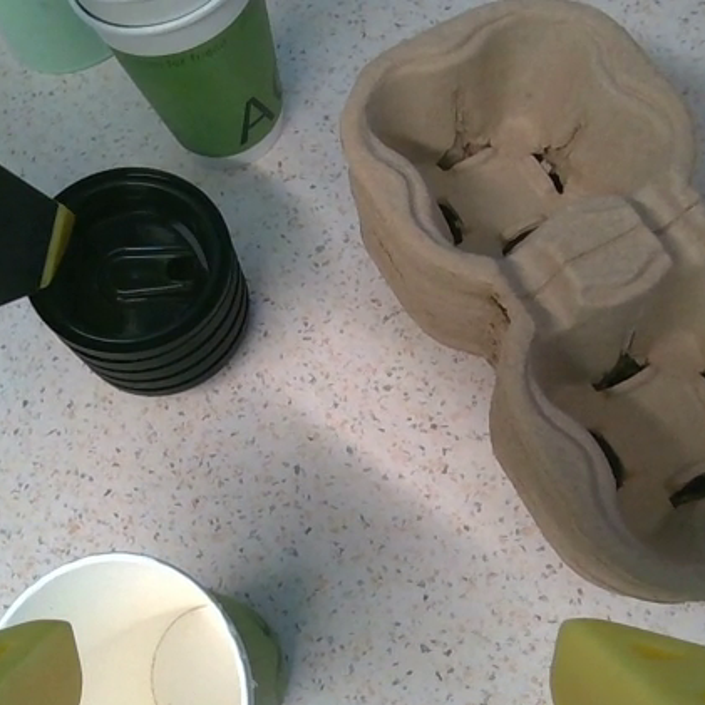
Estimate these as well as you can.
Project the fingertip-to-cup at (205, 84) vector onto the approach axis: how long is it?
(a) 27.0 cm
(b) 44.3 cm
Answer:
(a) 27.0 cm
What would it take, sideways and vertically, for the arm to point at the cup at (205, 84)?
(a) left: 4.9 cm, down: 7.3 cm
(b) left: 4.9 cm, up: 7.3 cm
(c) right: 4.9 cm, down: 7.3 cm
(d) right: 4.9 cm, up: 7.3 cm
Answer:
(b) left: 4.9 cm, up: 7.3 cm
